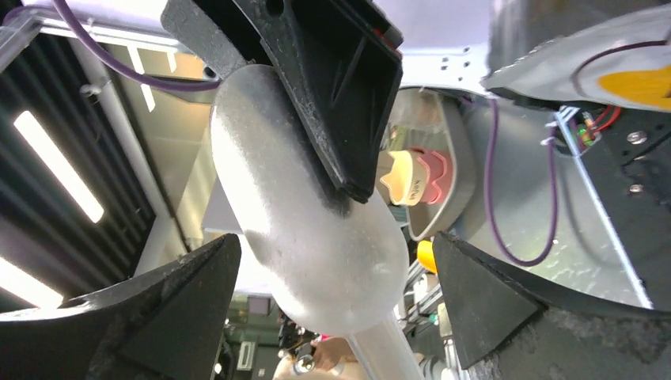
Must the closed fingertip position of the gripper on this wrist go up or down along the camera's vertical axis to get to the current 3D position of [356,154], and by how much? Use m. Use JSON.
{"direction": "up", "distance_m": 0.033}

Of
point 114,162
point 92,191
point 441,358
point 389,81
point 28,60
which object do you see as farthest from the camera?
point 114,162

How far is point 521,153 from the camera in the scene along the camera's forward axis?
0.561m

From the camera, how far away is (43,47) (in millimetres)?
2274

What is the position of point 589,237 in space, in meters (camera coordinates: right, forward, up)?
(0.305, 0.412, -0.053)

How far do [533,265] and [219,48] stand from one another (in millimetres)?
516

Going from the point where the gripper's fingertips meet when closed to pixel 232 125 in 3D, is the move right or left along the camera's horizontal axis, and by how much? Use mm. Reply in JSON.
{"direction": "left", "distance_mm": 40}

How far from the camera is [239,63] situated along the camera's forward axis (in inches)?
5.86

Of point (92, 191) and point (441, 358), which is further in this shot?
point (92, 191)

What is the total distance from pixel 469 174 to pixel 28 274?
3.153 metres

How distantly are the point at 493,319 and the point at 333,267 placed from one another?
52 mm

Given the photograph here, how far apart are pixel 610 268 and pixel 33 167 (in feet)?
10.325

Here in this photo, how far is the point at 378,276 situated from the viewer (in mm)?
122

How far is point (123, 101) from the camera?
2963mm

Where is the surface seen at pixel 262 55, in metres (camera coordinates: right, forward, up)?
(-0.032, 0.145, 0.059)

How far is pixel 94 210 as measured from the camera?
296.6 cm

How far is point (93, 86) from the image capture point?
271.6 cm

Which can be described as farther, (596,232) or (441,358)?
(441,358)

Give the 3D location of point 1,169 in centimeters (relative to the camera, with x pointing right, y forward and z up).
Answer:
(-212.7, 214.0, 15.7)

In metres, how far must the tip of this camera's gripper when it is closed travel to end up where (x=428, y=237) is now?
0.688

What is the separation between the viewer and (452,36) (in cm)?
42.1

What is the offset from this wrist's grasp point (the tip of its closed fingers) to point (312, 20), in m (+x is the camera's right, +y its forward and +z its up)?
(-0.011, 0.002, 0.096)

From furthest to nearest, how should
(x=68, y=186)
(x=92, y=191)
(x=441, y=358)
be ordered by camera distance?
(x=92, y=191) > (x=68, y=186) > (x=441, y=358)

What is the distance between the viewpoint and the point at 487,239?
627 mm

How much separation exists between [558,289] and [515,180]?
1.785ft

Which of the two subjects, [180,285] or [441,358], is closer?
[180,285]

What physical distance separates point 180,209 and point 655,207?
4.387m
